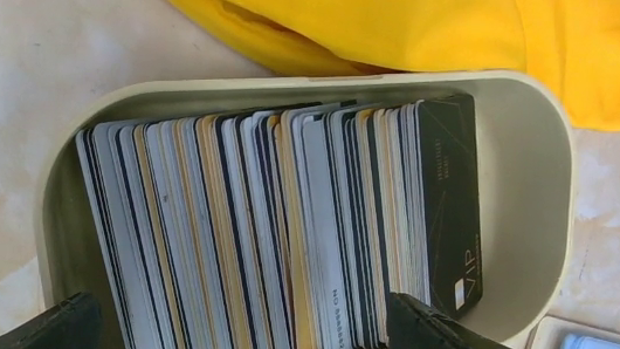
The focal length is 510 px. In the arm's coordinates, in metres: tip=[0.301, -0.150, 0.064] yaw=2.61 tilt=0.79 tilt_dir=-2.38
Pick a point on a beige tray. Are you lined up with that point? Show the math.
Beige tray: pixel (523, 129)
Going straight down, the gripper lands at: (228, 295)
Gap right in the image: about 0.120 m
Gap up in the image: about 0.058 m
Image right, in the arm's axes = (cos(yaw), sin(yaw)) = (cos(2.61), sin(2.61)) = (-0.862, 0.507)
Image up, in the arm's axes = (-sin(yaw), cos(yaw)) = (-0.507, -0.862)
Move = gap right * image right + gap up * image up = 0.120 * (-0.862, 0.507) + 0.058 * (-0.507, -0.862) = (-0.133, 0.011) m
New position = tip + move = (0.301, -0.150) + (-0.133, 0.011) = (0.168, -0.139) m
Distance to move = sqrt((-0.133)^2 + 0.011^2) = 0.133 m
Lined up (within 0.02 m)? 0.133 >= 0.02, so no
